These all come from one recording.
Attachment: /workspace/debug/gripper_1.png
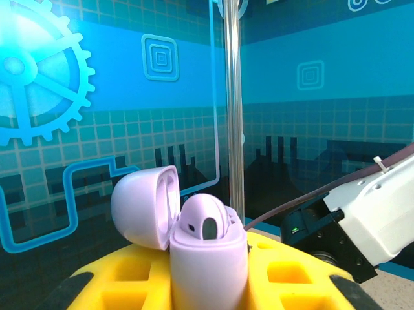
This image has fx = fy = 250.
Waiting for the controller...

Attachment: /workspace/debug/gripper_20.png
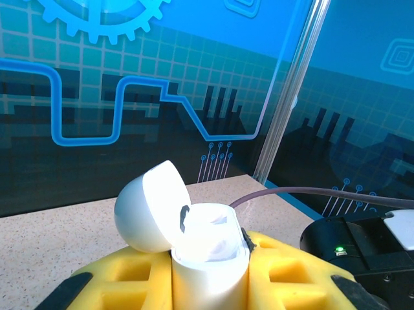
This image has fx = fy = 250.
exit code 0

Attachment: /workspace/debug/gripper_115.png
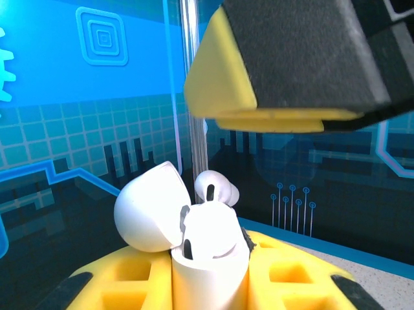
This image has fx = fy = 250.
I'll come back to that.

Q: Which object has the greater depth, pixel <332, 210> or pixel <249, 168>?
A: Pixel <249, 168> is deeper.
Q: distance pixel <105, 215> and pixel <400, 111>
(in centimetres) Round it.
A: About 62 cm.
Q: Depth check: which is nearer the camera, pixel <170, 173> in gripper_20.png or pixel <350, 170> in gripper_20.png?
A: Pixel <170, 173> in gripper_20.png is in front.
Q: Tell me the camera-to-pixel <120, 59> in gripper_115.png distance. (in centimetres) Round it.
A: That's 60 cm.
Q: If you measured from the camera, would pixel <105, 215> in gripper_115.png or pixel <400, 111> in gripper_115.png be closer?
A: Closer: pixel <400, 111> in gripper_115.png
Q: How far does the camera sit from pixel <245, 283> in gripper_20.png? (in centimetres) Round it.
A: Around 6 cm.
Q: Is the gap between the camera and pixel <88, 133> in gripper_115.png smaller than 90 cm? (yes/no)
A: Yes
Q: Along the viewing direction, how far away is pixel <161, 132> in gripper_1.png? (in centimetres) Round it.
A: Around 70 cm.
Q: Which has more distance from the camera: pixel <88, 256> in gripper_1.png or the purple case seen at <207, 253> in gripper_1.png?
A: Farther: pixel <88, 256> in gripper_1.png
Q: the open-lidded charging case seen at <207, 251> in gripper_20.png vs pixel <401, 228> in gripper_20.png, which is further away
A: pixel <401, 228> in gripper_20.png
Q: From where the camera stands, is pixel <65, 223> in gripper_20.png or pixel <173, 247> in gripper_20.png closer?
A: Should be pixel <173, 247> in gripper_20.png.
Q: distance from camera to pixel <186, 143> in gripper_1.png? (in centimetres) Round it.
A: It's about 76 cm away.
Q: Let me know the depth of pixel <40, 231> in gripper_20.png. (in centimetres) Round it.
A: It's about 47 cm away.
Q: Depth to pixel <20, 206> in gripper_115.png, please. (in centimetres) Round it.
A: About 46 cm.
